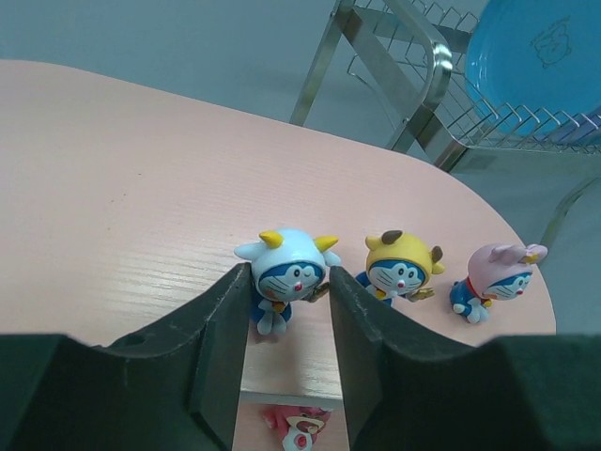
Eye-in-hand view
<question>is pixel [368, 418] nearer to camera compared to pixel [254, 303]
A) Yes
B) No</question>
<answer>A)</answer>
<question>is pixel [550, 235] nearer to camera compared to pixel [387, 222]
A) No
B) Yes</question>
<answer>A)</answer>
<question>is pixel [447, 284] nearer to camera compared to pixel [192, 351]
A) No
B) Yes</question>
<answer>A)</answer>
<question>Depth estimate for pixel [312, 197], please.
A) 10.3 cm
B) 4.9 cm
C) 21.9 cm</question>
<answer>C)</answer>
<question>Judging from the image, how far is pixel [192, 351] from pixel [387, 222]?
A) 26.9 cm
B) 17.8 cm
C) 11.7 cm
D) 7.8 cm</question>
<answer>B)</answer>
